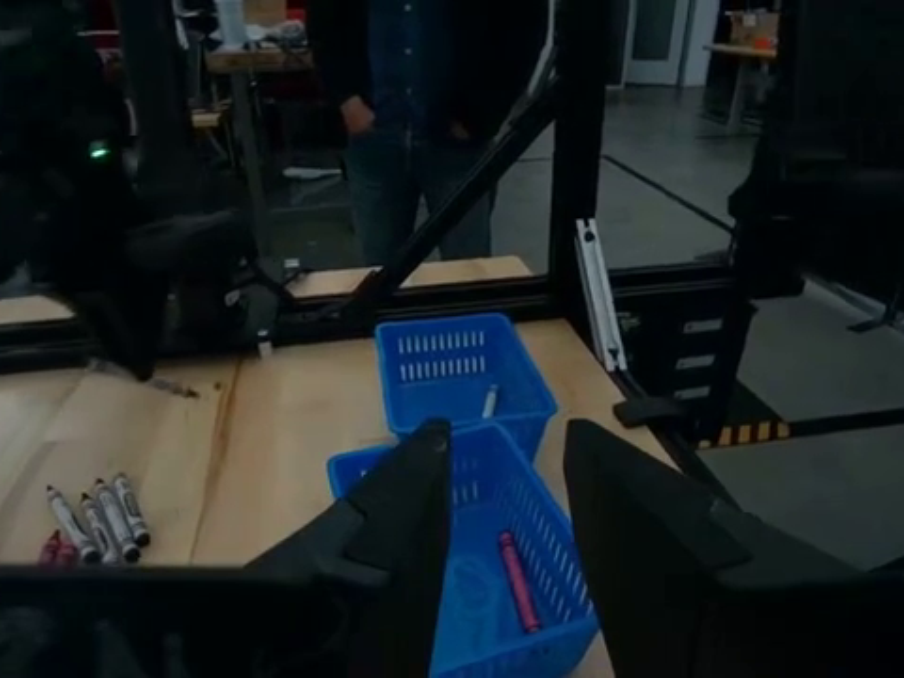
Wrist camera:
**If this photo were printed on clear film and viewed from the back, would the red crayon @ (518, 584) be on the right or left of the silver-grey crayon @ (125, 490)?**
left

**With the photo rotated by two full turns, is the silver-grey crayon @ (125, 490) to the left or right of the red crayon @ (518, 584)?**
left

